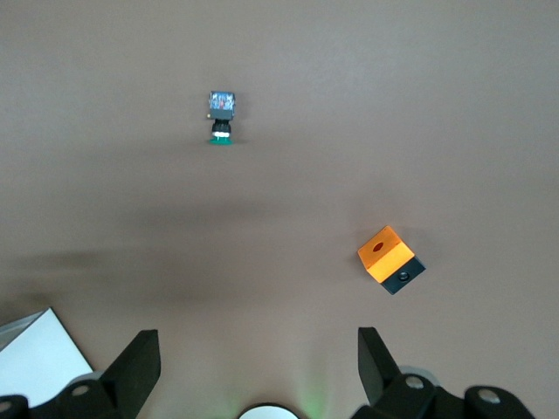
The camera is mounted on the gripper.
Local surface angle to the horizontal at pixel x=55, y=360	85°
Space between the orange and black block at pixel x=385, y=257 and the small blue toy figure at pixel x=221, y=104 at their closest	28 cm
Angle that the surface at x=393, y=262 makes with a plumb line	85°
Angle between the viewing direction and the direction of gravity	18°
